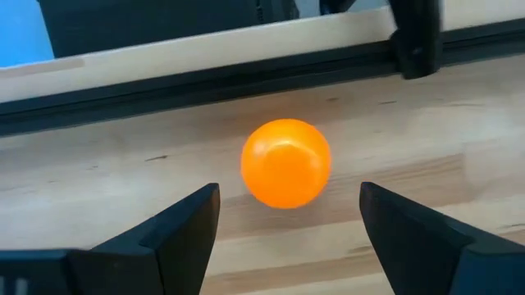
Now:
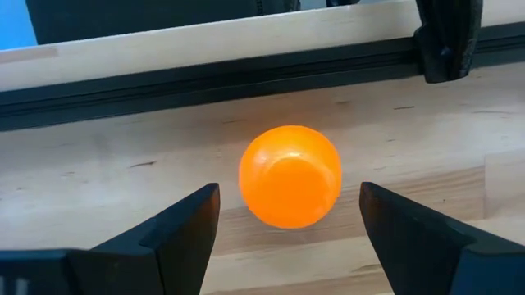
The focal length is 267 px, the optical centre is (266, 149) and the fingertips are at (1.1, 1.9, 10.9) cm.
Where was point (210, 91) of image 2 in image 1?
[214, 91]
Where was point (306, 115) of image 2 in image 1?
[299, 112]
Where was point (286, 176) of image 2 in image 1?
[281, 162]
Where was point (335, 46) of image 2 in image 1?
[325, 49]
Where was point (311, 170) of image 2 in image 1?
[302, 156]
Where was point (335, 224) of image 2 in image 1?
[329, 209]
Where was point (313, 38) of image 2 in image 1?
[305, 44]
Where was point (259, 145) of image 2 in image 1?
[257, 137]
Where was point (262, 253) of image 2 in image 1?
[264, 237]
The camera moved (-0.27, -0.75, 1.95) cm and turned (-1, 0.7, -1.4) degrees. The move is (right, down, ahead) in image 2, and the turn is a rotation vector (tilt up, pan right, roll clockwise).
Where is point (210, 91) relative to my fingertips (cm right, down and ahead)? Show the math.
Same point in image 1: (214, 91)
Lens distortion: small
Corrected for the turn = (214, 91) rotated by (1, -0.7, 1.4) degrees = (212, 85)
Parallax in y = 85 - 91 = -6 px, too small to triangulate
Depth by eye ≈ 14.3 cm
Right of the camera = (x - centre x) · depth / focal length = (210 - 266) · 14.3 / 267 = -3.0 cm
Down from the camera = (y - centre y) · depth / focal length = (91 - 149) · 14.3 / 267 = -3.1 cm
Offset = (right, down, depth) - fingertips = (-3.0, -3.1, 14.3) - (1.1, 1.9, 10.9) = (-4.1, -5.0, 3.4) cm
Is that point where the fingertips would close? no
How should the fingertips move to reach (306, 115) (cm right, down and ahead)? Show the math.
Same point in image 1: (299, 112)
Lens distortion: small
Corrected for the turn = (299, 112) rotated by (1, -0.7, 1.4) degrees = (297, 108)
Parallax in x = 297 - 306 = -9 px, too small to triangulate
Depth by eye ≈ 15.8 cm
Right of the camera = (x - centre x) · depth / focal length = (306 - 266) · 15.8 / 267 = 2.4 cm
Down from the camera = (y - centre y) · depth / focal length = (115 - 149) · 15.8 / 267 = -2.0 cm
Offset = (right, down, depth) - fingertips = (2.4, -2.0, 15.8) - (1.1, 1.9, 10.9) = (1.3, -3.9, 4.9) cm
Is that point where the fingertips would close? no
